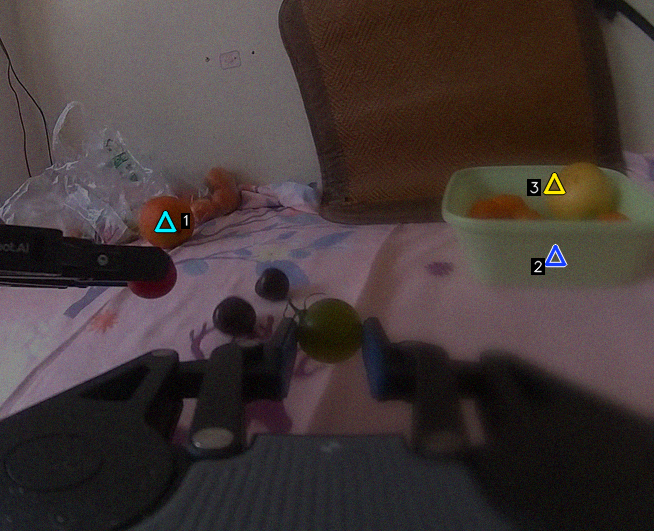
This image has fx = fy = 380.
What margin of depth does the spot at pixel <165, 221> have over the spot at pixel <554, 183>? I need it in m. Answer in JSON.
{"answer_m": 0.109}
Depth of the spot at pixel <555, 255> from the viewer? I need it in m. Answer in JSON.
{"answer_m": 0.220}
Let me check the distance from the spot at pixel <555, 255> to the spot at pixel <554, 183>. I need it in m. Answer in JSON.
{"answer_m": 0.123}
